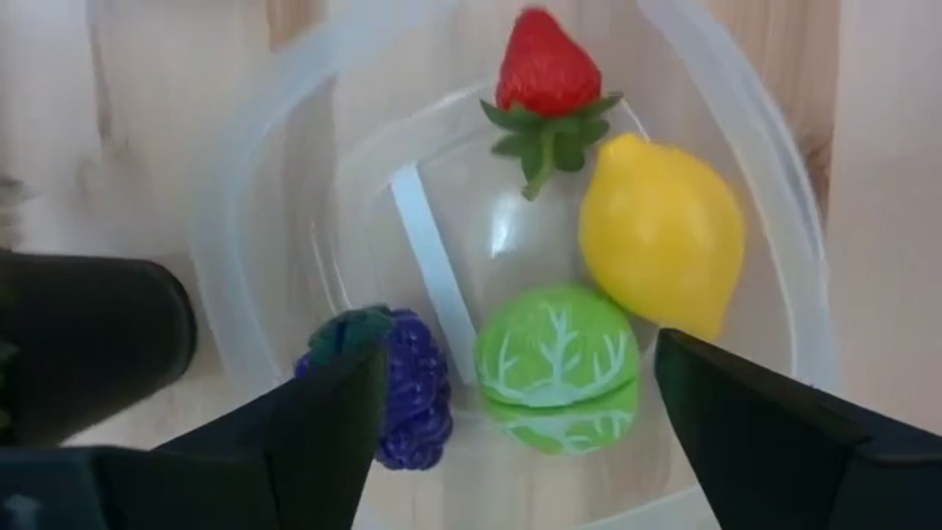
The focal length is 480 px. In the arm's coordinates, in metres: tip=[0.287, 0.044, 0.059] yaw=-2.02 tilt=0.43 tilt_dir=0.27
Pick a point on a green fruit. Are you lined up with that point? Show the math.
Green fruit: at (557, 343)
Where the gripper would land: (534, 338)
Gap right in the picture: about 0.006 m
Gap up in the picture: about -0.001 m
Picture right, in the arm's axes = (cos(yaw), sin(yaw)) = (cos(-2.02), sin(-2.02)) = (-0.434, -0.901)
Picture up, in the arm's axes = (-sin(yaw), cos(yaw)) = (0.901, -0.434)
Move = gap right * picture right + gap up * picture up = 0.006 * (-0.434, -0.901) + (-0.001) * (0.901, -0.434) = (-0.004, -0.005) m
New position = tip + move = (0.287, 0.044) + (-0.004, -0.005) = (0.283, 0.039) m
Length of the move = sqrt((-0.004)^2 + (-0.005)^2) = 0.006 m
Lined up (within 0.02 m)? 0.006 < 0.02, so yes
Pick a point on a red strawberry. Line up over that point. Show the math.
Red strawberry: at (551, 75)
Where the gripper would land: (534, 338)
Gap right in the picture: about 0.003 m
Gap up in the picture: about 0.072 m
Picture right, in the arm's axes = (cos(yaw), sin(yaw)) = (cos(-2.02), sin(-2.02)) = (-0.434, -0.901)
Picture up, in the arm's axes = (-sin(yaw), cos(yaw)) = (0.901, -0.434)
Move = gap right * picture right + gap up * picture up = 0.003 * (-0.434, -0.901) + 0.072 * (0.901, -0.434) = (0.064, -0.034) m
New position = tip + move = (0.287, 0.044) + (0.064, -0.034) = (0.351, 0.010) m
Length of the move = sqrt(0.064^2 + (-0.034)^2) = 0.072 m
Lined up before the move (within 0.02 m)? 0.072 >= 0.02, so no
